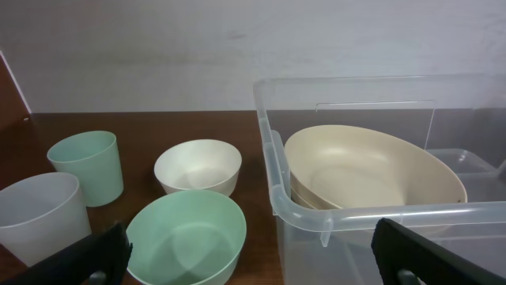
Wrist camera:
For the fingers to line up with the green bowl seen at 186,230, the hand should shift three inches to the left.
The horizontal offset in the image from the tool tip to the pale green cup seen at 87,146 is nine inches to the left.
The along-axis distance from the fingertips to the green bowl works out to six inches.
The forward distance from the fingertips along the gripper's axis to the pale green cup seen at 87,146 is ten inches.
